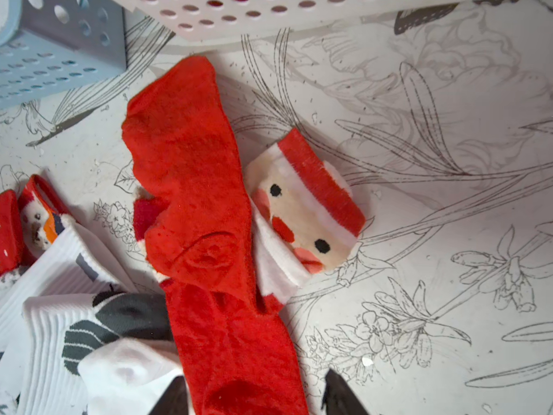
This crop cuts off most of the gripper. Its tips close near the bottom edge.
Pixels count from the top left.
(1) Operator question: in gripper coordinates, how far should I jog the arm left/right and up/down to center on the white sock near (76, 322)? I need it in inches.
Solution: left by 5.4; down by 2.9
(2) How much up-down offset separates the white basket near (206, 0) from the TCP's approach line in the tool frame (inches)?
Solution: up by 4.5
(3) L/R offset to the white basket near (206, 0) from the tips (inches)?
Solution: left by 1.0
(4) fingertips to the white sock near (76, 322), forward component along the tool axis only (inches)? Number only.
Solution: 4.2
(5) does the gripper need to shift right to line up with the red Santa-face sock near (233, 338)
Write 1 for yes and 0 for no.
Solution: 0
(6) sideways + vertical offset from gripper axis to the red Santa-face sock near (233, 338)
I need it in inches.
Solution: left by 0.6; down by 2.5
